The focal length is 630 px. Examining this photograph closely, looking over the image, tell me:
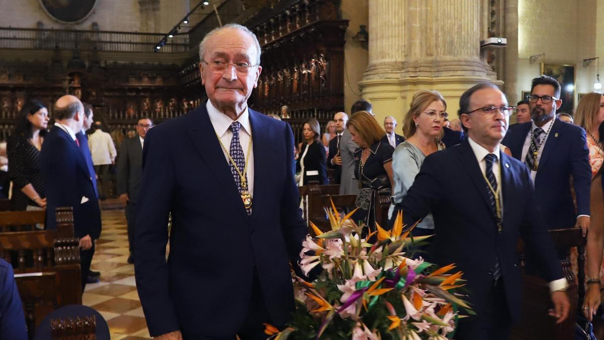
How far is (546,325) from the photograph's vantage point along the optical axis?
2.95 m

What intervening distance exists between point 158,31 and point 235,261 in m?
28.1

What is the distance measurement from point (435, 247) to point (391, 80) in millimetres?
8628

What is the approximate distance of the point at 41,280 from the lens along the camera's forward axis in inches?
106

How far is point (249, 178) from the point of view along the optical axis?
6.97 feet

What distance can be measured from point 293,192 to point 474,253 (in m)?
0.85

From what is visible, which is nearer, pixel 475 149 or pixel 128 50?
pixel 475 149

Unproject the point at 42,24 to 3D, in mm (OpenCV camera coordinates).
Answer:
(-11162, -6236, 27188)

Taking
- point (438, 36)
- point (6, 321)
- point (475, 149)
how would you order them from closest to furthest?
point (6, 321), point (475, 149), point (438, 36)

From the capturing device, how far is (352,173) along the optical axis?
6.26 m

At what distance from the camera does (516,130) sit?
15.2 feet

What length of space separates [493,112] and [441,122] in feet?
3.22

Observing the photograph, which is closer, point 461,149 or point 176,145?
point 176,145

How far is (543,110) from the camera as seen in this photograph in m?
4.30

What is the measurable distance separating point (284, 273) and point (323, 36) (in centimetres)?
1181

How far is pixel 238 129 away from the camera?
2.15m

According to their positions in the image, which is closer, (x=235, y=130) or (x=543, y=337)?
(x=235, y=130)

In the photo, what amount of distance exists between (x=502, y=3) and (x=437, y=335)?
520 inches

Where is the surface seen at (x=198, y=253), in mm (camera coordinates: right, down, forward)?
(-331, 266, 2012)

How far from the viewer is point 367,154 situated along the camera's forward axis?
496 cm

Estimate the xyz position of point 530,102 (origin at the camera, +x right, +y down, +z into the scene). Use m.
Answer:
(1.60, -0.47, 4.43)

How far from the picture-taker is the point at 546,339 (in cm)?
297

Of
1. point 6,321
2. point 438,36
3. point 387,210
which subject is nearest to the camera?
point 6,321
